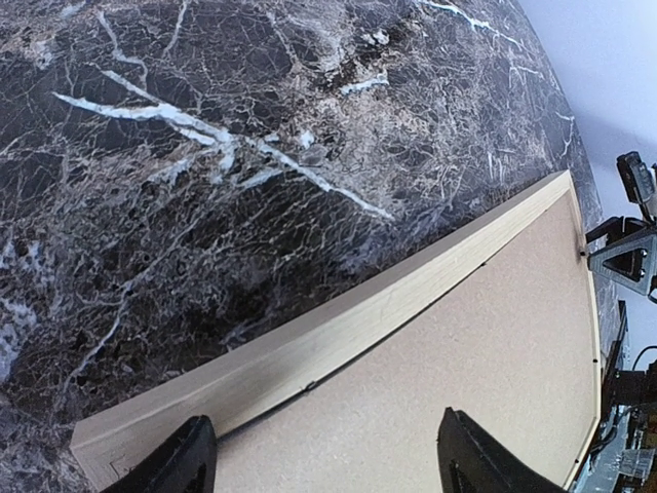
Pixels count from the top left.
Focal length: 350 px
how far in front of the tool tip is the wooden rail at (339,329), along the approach 4.3 cm
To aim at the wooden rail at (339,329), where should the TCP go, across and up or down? Right by 0.5 cm, up by 0.7 cm
